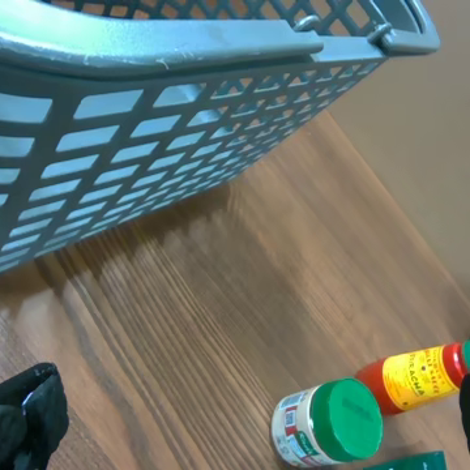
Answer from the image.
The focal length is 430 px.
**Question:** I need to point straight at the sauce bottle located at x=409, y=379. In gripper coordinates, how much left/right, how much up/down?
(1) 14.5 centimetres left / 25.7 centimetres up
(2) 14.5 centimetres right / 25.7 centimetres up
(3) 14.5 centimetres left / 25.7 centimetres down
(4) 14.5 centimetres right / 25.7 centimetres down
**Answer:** (4)

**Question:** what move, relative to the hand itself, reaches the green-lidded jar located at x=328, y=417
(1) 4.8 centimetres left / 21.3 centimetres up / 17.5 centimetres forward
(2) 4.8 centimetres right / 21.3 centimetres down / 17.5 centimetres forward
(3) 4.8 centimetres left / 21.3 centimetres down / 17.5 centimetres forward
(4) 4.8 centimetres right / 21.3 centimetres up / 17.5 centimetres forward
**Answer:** (2)

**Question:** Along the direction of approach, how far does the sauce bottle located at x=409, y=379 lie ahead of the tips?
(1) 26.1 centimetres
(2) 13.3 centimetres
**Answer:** (1)

